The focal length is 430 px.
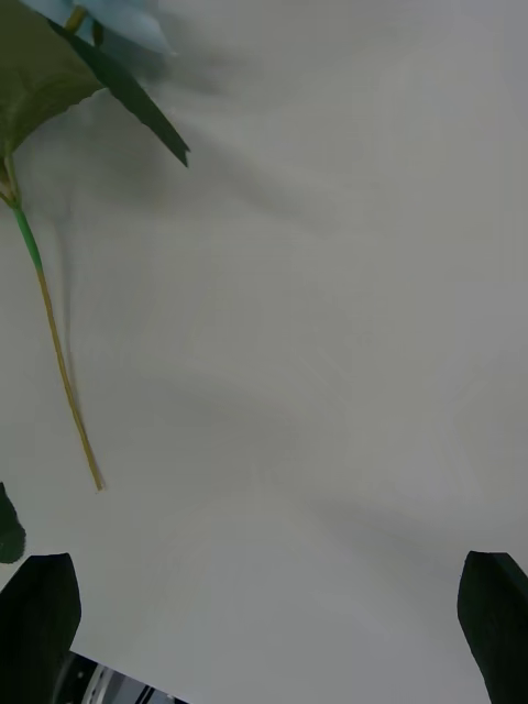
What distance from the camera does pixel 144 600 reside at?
1.011ft

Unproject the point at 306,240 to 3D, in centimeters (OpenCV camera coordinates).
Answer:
(1.9, -4.6, 17.5)

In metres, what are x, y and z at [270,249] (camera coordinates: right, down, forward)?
(0.005, -0.044, 0.181)

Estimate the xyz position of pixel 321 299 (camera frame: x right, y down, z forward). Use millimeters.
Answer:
(27, -23, 182)

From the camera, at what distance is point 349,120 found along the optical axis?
15.4cm

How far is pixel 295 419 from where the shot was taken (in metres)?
0.209

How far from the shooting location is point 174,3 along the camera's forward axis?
0.157 metres

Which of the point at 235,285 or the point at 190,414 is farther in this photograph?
the point at 190,414

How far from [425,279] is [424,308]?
11 millimetres

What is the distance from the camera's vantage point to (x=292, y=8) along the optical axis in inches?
5.75

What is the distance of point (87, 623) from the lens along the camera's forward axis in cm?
34.6

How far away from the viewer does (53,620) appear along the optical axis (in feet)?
0.287

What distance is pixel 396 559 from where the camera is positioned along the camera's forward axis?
0.223 metres

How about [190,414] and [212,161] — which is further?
[190,414]

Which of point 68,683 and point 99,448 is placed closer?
point 99,448

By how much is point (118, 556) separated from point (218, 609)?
0.254 feet

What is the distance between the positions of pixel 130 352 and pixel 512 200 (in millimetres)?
180

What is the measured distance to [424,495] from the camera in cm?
20.3

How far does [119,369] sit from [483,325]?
0.175 m

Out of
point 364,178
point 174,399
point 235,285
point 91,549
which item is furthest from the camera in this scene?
point 91,549

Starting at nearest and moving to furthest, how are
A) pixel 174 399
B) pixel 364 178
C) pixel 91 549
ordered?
pixel 364 178 < pixel 174 399 < pixel 91 549

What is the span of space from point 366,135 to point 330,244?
0.133ft
